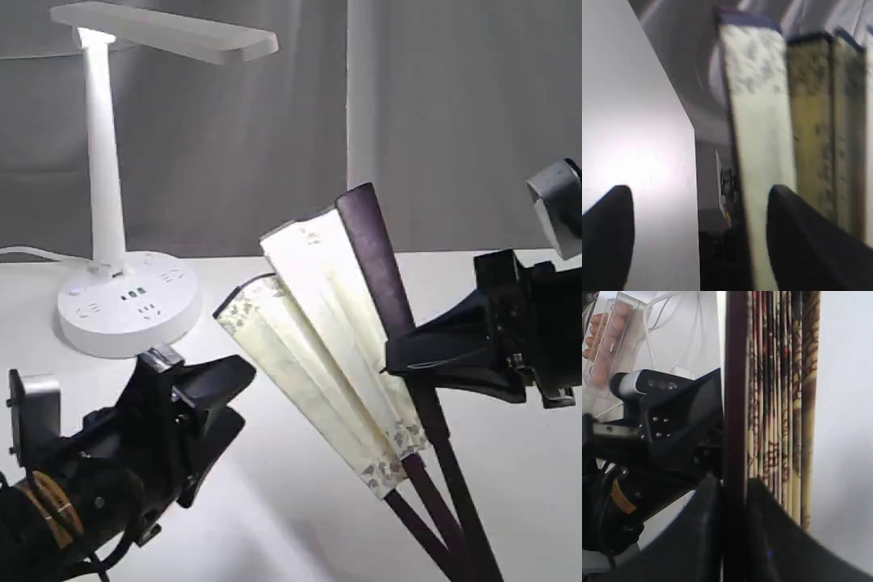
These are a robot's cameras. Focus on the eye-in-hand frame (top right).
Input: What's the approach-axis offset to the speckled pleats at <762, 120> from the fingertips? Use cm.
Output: ~2.6 centimeters.
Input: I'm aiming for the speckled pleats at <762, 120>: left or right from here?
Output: Right.
